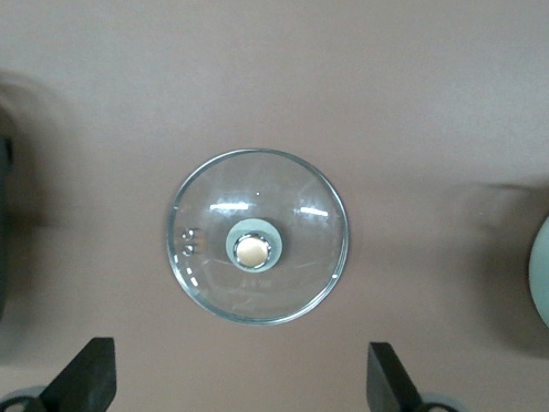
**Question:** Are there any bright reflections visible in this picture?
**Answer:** Yes, bright streaks of light reflect off the clear glass near the middle.

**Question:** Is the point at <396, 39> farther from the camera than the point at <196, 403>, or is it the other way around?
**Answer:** The point at <196, 403>.

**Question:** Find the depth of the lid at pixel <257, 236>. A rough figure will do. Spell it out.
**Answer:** Fifty-two centimetres.

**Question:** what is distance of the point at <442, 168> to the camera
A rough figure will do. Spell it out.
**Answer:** Fifty-five centimetres.

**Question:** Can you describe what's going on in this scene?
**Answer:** A round, clear glass lid with a pale green and silver knob lies on a plain beige-grey surface. Two dark gripper fingers reach in from the bottom edge. A dark object is partly visible at the left edge and a pale green one at the right edge, both casting soft shadows.

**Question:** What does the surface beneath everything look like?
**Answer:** A plain, smooth beige-grey surface

